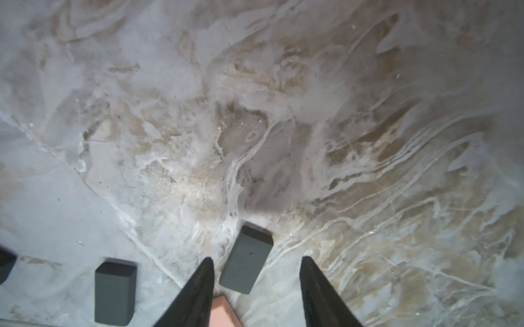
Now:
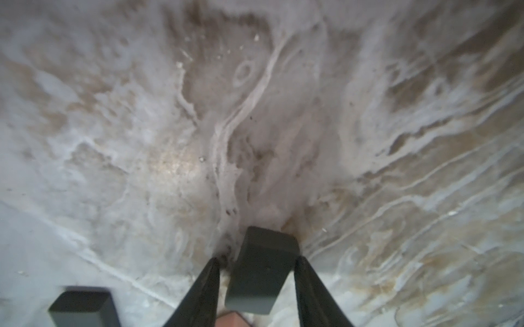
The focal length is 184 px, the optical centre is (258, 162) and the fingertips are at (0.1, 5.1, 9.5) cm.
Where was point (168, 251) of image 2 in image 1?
[186, 238]
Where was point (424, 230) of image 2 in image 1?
[355, 243]
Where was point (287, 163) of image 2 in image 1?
[270, 187]
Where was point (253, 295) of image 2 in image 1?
[239, 276]
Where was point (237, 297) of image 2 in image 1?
[227, 279]
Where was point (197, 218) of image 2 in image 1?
[211, 216]
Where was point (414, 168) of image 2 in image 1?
[344, 199]
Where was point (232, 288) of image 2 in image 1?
[224, 272]
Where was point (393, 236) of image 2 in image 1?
[335, 245]
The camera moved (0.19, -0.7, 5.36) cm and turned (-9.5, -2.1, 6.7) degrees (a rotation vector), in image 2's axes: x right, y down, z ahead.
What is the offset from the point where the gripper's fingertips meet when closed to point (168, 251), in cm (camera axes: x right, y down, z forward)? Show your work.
In image 1: (186, 238)
Lens distortion: small
Corrected for the turn = (186, 238) rotated by (9.5, 2.1, -6.7) degrees = (204, 210)
Disparity in y = 210 - 251 = -41 px
Pixels from centre = 210 - 162 = 48 px
Depth = (focal length × move down - pixels from centre × move ahead) / disparity = (184 × (-0.7) - 48 × 5.36) / (-41) = (-128.8 - 257.28) / (-41) = -386.08 / (-41) = 9.4 cm
Right of the camera ≈ -4.6 cm
Down from the camera ≈ 4.3 cm
From the fingertips = (right, down, depth) - fingertips = (-4.6, 4.3, 9.4) - (0.1, 5.1, 9.5) = (-4.7, -0.8, -0.1) cm
Is that point where the fingertips would close? maybe
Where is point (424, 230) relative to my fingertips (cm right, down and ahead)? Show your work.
In image 1: (355, 243)
Lens distortion: small
Corrected for the turn = (355, 243) rotated by (9.5, 2.1, -6.7) degrees = (365, 198)
Disparity in x = 365 - 424 = -59 px
Pixels from centre = 365 - 258 = 107 px
Depth = (focal length × move right - pixels from centre × move ahead) / disparity = (184 × 0.19 - 107 × 5.36) / (-59) = (34.96 - 573.52) / (-59) = -538.56 / (-59) = 9.1 cm
Right of the camera ≈ 8.2 cm
Down from the camera ≈ 3.2 cm
From the fingertips = (right, down, depth) - fingertips = (8.2, 3.2, 9.1) - (0.1, 5.1, 9.5) = (8.1, -1.9, -0.4) cm
Is that point where the fingertips would close? no
